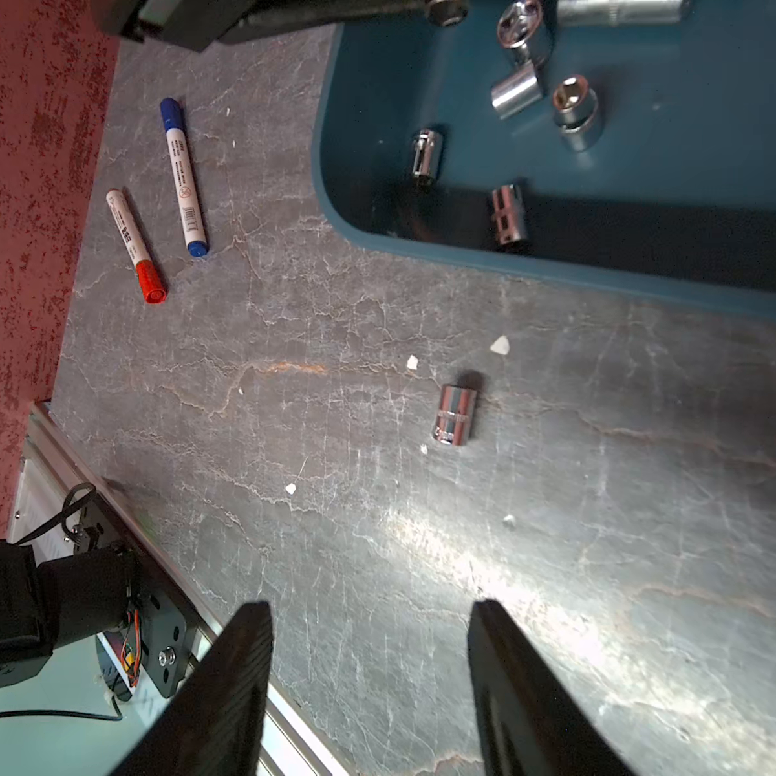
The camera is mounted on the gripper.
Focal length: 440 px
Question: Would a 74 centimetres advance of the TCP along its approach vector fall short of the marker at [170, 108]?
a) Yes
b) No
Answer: b)

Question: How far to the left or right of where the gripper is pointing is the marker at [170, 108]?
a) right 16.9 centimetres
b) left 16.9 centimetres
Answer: b)

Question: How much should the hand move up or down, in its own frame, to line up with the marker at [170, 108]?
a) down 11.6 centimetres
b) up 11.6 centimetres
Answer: b)

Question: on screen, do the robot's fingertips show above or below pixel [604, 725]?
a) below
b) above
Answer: b)

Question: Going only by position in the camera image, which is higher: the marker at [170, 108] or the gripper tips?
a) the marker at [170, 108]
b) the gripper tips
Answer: a)

